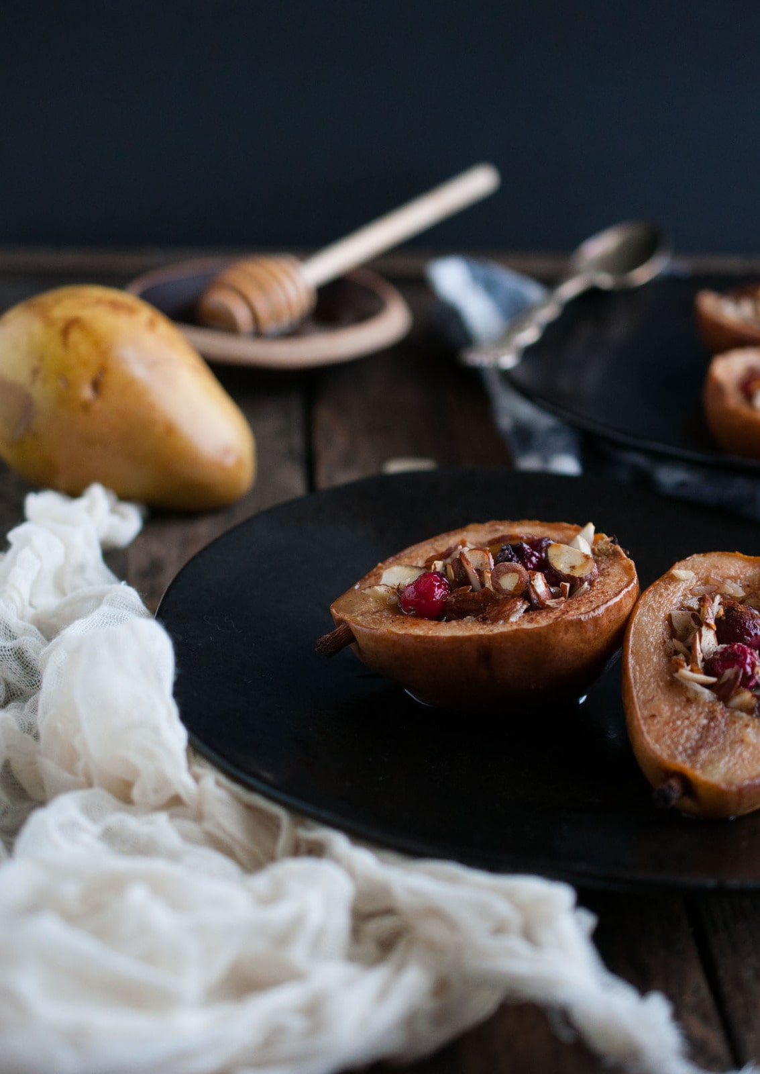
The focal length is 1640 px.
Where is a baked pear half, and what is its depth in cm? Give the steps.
Pixel: (491, 613)
Opposite edges: (320, 639), (636, 594)
Size in the image = √((636 − 320)² + (639 − 594)²) = 319 px
True size ≈ 8.6 cm
Depth = focal length × true size / size in the image = 1640 × 8.6 / 319 = 44.2 cm
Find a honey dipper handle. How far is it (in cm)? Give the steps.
Pixel: (400, 225)
Opposite edges: (305, 276), (496, 171)
Size in the image = √((496 − 305)² + (276 − 171)²) = 218 px
True size ≈ 9.2 cm
Depth = focal length × true size / size in the image = 1640 × 9.2 / 218 = 69.2 cm
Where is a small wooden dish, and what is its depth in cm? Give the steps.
Pixel: (311, 344)
Opposite edges: (127, 288), (408, 329)
Size in the image = √((408 − 127)² + (329 − 288)²) = 284 px
True size ≈ 11.3 cm
Depth = focal length × true size / size in the image = 1640 × 11.3 / 284 = 65.3 cm
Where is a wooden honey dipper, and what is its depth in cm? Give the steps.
Pixel: (298, 280)
Opposite edges: (204, 323), (498, 175)
Size in the image = √((498 − 204)² + (323 − 175)²) = 329 px
True size ≈ 13.1 cm
Depth = focal length × true size / size in the image = 1640 × 13.1 / 329 = 65.3 cm
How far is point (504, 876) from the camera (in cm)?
39.3
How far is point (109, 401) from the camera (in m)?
0.53
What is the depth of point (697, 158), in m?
0.77
